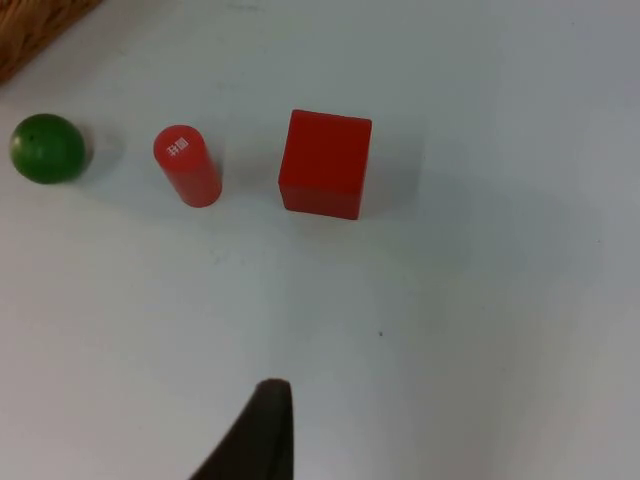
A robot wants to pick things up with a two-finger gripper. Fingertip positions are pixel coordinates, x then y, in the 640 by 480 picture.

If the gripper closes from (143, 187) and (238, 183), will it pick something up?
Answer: Yes

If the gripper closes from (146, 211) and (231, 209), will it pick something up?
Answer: No

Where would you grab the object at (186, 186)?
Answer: [[153, 189], [229, 151]]

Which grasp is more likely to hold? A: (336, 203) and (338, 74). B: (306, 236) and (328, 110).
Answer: B

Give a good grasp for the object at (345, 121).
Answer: [[272, 164], [383, 181]]

